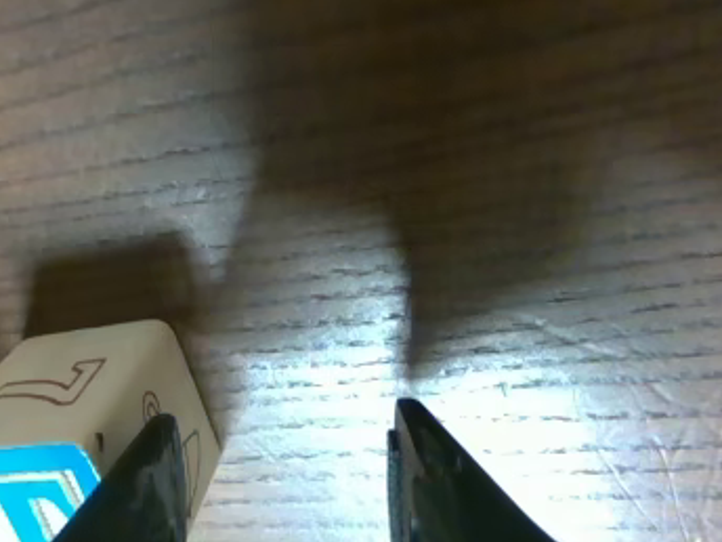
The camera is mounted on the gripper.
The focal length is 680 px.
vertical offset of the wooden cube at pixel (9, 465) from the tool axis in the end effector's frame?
4 millimeters up.
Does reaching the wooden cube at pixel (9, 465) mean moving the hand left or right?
Left.
